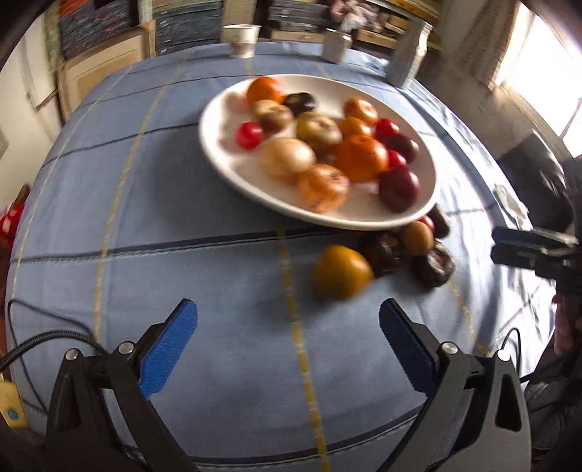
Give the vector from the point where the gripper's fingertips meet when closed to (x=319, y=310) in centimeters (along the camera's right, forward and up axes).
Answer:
(2.3, 2.3, -1.6)

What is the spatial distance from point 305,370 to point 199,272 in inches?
4.03

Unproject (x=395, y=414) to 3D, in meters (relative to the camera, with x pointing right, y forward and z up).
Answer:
(0.077, 0.109, -0.126)

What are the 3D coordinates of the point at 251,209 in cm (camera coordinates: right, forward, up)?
(-3.1, 18.6, 2.5)

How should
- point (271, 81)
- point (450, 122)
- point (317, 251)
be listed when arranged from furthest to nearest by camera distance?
point (450, 122), point (271, 81), point (317, 251)

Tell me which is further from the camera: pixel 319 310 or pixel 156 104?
pixel 156 104

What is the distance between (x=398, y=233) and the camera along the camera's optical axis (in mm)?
168

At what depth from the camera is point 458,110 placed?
105.4cm

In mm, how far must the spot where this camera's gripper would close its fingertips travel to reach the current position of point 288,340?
35

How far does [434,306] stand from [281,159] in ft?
0.598

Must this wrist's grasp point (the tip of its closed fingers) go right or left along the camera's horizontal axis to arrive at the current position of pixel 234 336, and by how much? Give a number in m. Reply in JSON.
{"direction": "left", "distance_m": 0.036}

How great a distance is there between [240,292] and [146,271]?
0.258 feet

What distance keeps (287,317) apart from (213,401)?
7.9 centimetres

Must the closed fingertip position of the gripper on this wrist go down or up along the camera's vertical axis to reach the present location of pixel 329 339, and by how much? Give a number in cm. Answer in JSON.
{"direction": "down", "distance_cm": 3.5}

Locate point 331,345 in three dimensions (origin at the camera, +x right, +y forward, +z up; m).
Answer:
(0.030, 0.140, -0.073)

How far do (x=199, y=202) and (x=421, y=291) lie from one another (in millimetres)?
208

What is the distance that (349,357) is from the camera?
13.6cm

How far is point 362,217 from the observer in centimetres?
17.8

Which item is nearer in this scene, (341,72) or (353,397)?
(353,397)

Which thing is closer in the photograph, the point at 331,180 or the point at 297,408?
the point at 297,408

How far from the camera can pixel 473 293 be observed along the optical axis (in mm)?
170

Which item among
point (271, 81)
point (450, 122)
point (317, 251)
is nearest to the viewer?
point (317, 251)

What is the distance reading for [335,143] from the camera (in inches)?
7.54

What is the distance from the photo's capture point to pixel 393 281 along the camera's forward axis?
0.555 ft

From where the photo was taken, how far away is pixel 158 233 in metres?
0.164

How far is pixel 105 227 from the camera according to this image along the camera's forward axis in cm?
15.7

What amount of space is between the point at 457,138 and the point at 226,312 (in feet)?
1.700
